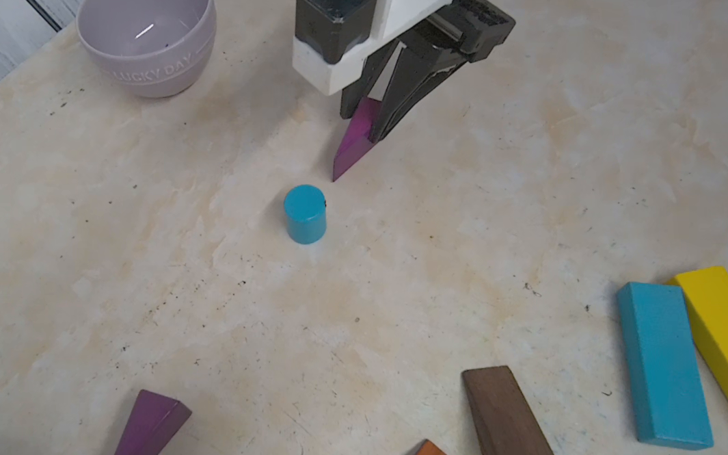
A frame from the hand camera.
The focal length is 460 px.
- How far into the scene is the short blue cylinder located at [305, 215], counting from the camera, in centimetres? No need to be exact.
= 31
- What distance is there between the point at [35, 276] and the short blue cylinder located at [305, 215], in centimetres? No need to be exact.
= 21
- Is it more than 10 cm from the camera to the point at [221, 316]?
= yes
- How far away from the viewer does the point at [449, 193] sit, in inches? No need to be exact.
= 14
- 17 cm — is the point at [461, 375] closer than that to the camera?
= no
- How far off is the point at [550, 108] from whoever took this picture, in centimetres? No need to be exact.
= 41
